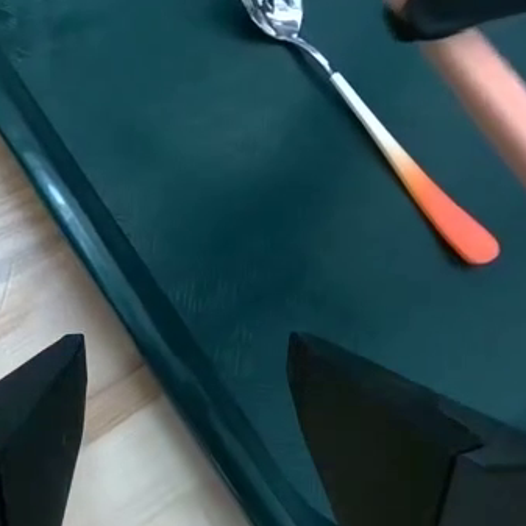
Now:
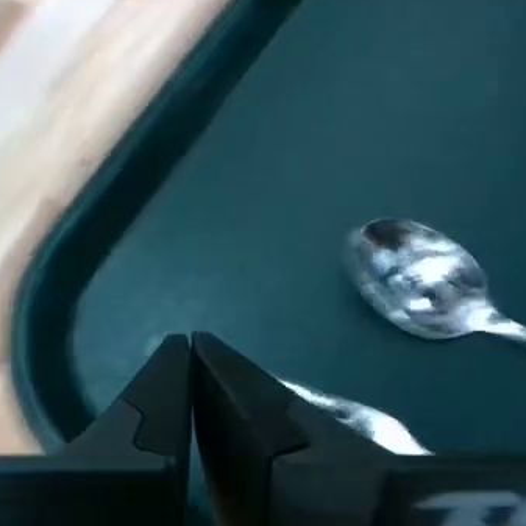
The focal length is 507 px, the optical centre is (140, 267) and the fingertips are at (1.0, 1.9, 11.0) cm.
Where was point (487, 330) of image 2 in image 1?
[293, 42]
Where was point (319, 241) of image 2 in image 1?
out of view
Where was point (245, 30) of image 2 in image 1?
out of view
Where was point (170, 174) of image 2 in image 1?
out of view
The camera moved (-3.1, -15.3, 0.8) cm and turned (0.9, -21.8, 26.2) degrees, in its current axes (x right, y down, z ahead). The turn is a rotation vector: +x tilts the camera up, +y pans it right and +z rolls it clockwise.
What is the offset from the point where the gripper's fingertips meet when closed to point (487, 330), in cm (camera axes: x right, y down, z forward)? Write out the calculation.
In image 1: (293, 42)
Lens distortion: small
With the camera's turn undone = (293, 42) rotated by (-0.9, 21.8, -26.2) degrees = (387, -84)
Shift in y = -84 - 330 = -414 px
Pixels from centre = -84 - 267 = -351 px
Depth = (focal length * move down - pixels from centre * move ahead) / shift = (507 * (-15.3) - (-351) * 0.8) / (-414) = (-7757.1 - (-280.8)) / (-414) = -7476.3 / (-414) = 18.1 cm
Right of the camera = (x - centre x) * depth / focal length = (487 - 140) * 18.1 / 507 = 12.4 cm
Down from the camera = (y - centre y) * depth / focal length = (330 - 267) * 18.1 / 507 = 2.2 cm
From the fingertips = (right, down, depth) - fingertips = (12.4, 2.2, 18.1) - (1.0, 1.9, 11.0) = (11.4, 0.3, 7.1) cm
Would the fingertips close on that exact spot? no
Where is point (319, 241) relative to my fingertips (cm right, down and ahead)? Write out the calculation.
In image 1: out of view, so can't triangulate
Depth by eye ≈ 20.9 cm
Right of the camera = (x - centre x) * depth / focal length = (319 - 140) * 20.9 / 507 = 7.4 cm
Down from the camera = (y - centre y) * depth / focal length = (241 - 267) * 20.9 / 507 = -1.1 cm
From the fingertips = (right, down, depth) - fingertips = (7.4, -1.1, 20.9) - (1.0, 1.9, 11.0) = (6.4, -3.0, 9.9) cm
Would the fingertips close on that exact spot? no
